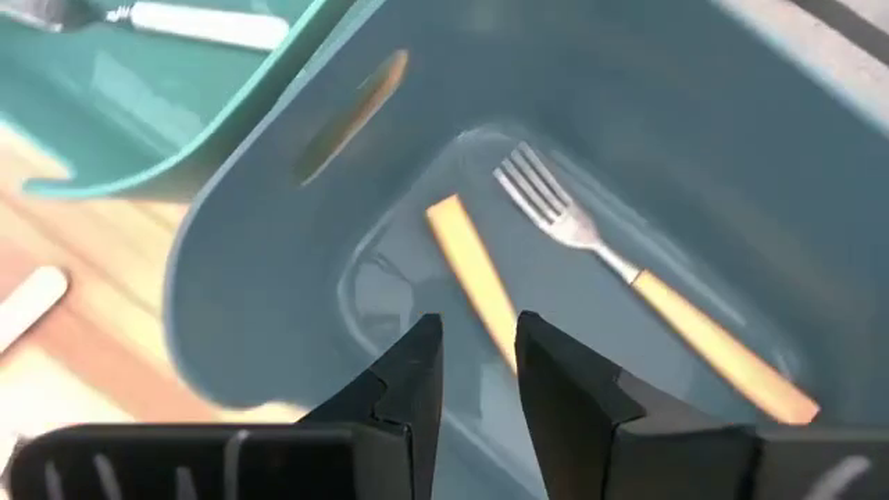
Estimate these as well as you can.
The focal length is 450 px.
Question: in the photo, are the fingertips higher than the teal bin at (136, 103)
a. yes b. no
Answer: b

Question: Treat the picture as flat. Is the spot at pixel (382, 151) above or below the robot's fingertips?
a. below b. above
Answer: b

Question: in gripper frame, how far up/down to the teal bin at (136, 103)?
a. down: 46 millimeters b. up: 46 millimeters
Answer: b

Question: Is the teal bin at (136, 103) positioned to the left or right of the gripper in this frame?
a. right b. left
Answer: b

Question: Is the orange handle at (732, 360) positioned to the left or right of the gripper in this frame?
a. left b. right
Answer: b

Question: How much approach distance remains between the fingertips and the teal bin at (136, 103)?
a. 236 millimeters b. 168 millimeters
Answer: b

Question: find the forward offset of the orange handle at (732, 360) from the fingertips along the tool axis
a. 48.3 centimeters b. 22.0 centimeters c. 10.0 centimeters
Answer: c

